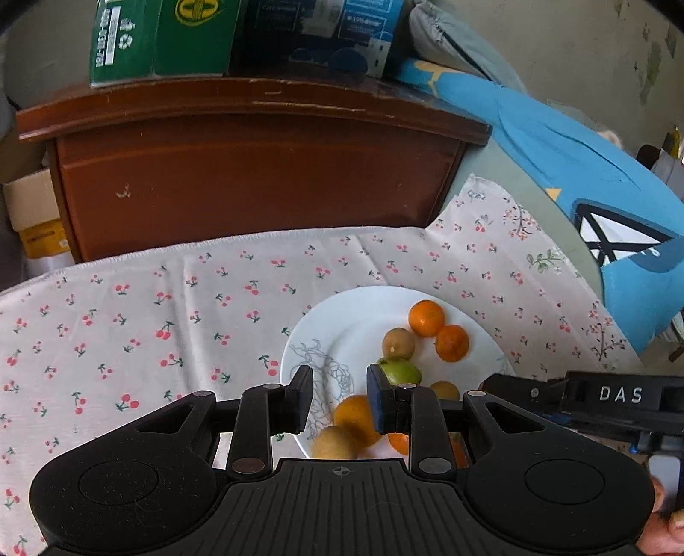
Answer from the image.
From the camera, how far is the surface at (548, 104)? roughly 705 millimeters
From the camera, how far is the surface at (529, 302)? roughly 321 millimeters
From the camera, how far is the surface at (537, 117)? roughly 273 millimeters
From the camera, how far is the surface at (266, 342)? roughly 244 millimeters
